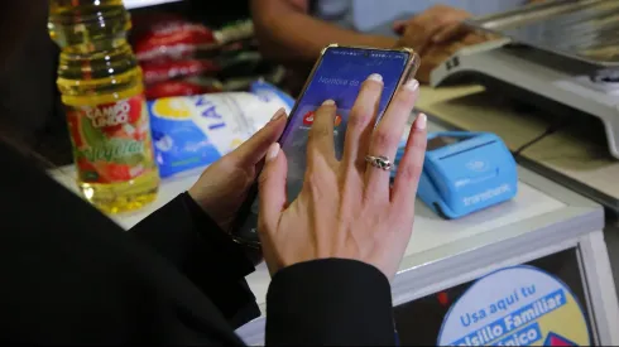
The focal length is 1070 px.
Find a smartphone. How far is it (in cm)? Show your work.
Location: (344, 92)
Edge pixels: (233, 236), (379, 49)
Size in the image = sqrt((379 - 233)^2 + (236 - 49)^2) = 237 px
Actual size ≈ 19.1 cm
Depth = focal length * actual size / size in the image = 1070 * 19.1 / 237 = 86.2 cm
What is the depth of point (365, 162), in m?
0.770
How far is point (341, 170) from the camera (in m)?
0.772
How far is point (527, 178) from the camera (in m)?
1.049
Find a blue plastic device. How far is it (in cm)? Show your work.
Location: (465, 173)
Edge pixels: (396, 164), (516, 168)
Size in the image = sqrt((516 - 396)^2 + (168 - 164)^2) = 120 px
Actual size ≈ 10.9 cm
Depth = focal length * actual size / size in the image = 1070 * 10.9 / 120 = 97.2 cm
